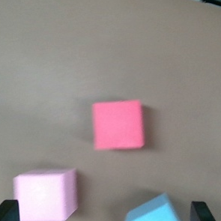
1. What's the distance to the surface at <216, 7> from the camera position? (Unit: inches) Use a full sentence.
From the viewpoint of this photo, the surface at <216, 7> is 16.3 in away.
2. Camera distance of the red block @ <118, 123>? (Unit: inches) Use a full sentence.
The camera sees the red block @ <118, 123> at a depth of 14.4 in.
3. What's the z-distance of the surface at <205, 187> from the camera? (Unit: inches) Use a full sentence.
The range from the camera to the surface at <205, 187> is 15.8 in.
